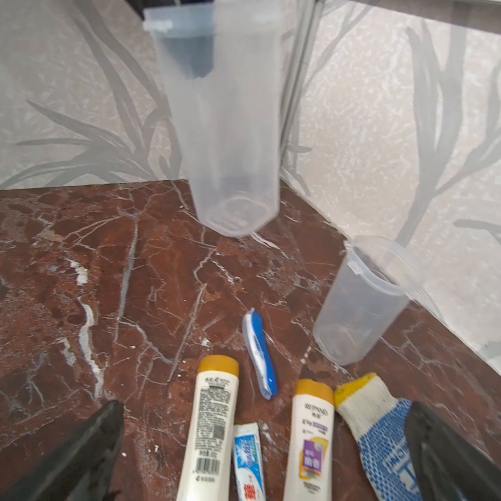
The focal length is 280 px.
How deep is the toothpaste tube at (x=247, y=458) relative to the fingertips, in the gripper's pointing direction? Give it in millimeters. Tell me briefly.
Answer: Roughly 86 mm ahead of the tips.
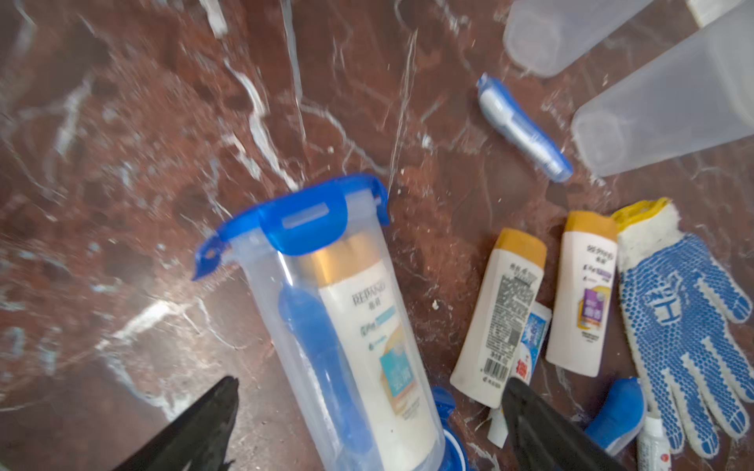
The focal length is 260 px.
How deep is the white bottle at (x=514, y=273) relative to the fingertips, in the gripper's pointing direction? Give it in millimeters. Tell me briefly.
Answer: Roughly 101 mm ahead of the tips.
